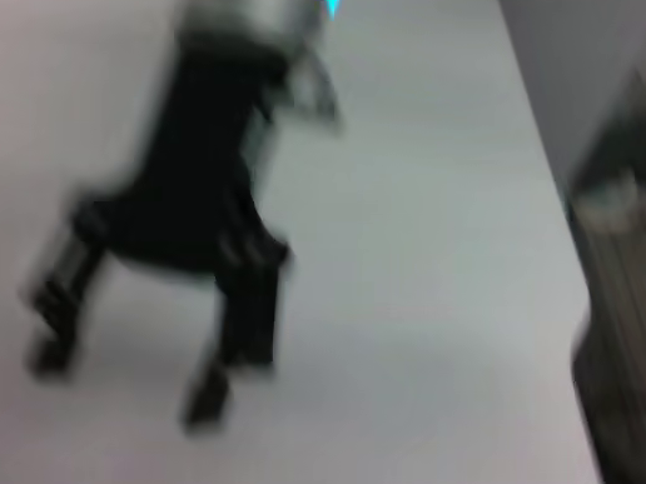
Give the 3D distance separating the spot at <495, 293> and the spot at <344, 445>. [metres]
0.134
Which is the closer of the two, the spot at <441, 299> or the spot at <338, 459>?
spot at <338, 459>
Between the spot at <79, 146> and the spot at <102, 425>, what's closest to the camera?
spot at <102, 425>
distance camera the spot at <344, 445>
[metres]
0.377
